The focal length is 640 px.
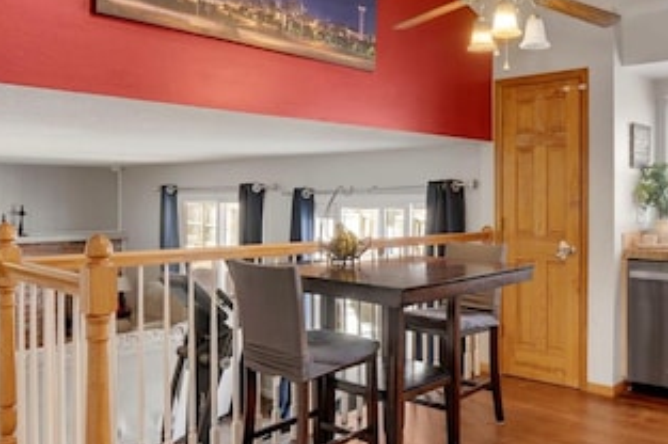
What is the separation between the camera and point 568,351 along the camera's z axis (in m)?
4.23

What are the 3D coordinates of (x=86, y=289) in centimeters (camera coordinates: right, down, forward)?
(-69, 19, 206)

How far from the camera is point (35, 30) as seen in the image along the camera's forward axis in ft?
8.60

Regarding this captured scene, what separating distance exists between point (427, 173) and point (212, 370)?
2.62 meters

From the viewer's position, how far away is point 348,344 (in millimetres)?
3010

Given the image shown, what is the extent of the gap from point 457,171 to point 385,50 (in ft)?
4.72

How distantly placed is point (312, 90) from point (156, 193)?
519 cm

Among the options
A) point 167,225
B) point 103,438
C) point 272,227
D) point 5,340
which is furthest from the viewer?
point 167,225

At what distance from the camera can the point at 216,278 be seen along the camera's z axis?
10.2 feet

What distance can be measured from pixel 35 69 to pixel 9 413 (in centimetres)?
127

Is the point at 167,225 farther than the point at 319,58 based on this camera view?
Yes

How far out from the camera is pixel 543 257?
4351 mm

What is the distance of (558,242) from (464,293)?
1711 mm

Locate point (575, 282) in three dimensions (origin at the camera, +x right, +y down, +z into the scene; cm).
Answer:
(167, 42, 418)

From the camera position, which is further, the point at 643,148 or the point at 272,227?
the point at 272,227

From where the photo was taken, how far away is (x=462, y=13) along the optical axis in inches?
171

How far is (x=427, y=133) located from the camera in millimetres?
4135

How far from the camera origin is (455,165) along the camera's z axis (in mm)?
4931

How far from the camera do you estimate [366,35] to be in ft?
12.0

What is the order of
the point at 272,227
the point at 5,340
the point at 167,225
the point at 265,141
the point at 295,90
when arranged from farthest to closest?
the point at 167,225
the point at 272,227
the point at 265,141
the point at 295,90
the point at 5,340

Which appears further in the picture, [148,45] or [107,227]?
[107,227]

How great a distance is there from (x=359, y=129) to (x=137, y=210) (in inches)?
215

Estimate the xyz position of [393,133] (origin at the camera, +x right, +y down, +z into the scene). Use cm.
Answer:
(40, -56, 403)
